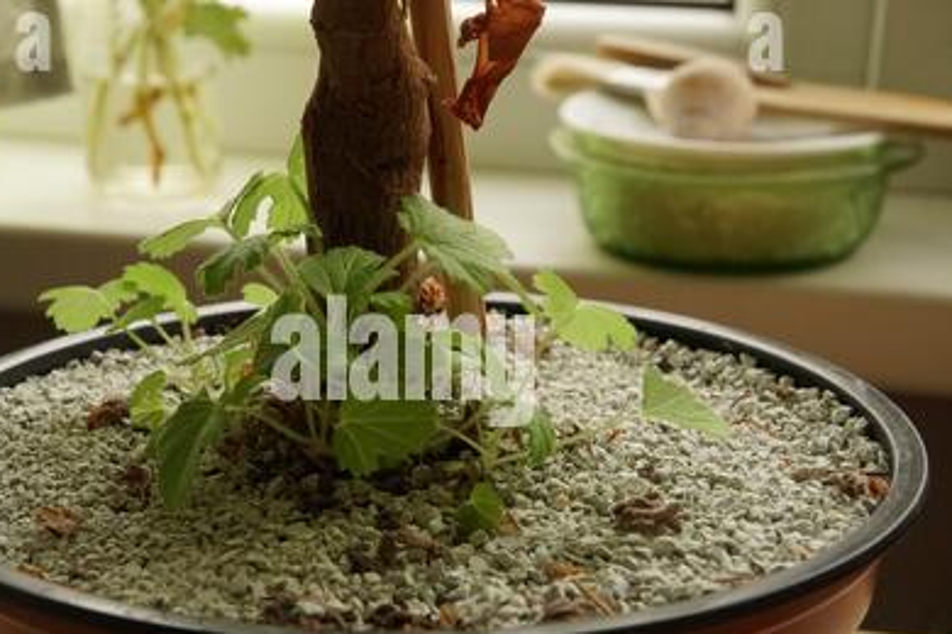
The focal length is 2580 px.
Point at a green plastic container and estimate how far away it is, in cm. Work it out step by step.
Position in the image: (733, 201)
Edges: (582, 196), (879, 201)
Size in the image = √((879 - 582)² + (201 - 196)²) = 297 px
True size ≈ 14.4 cm
Distance from the camera = focal length × true size / size in the image = 2580 × 14.4 / 297 = 125.1 cm
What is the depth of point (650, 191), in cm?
125.0
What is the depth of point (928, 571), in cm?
135.9
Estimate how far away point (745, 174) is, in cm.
122.1
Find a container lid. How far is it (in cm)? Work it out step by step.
Position in the image: (662, 142)
Edges: (562, 120), (877, 145)
Size in the image = √((877 - 562)² + (145 - 120)²) = 316 px
True size ≈ 15.5 cm
Distance from the camera = focal length × true size / size in the image = 2580 × 15.5 / 316 = 126.6 cm
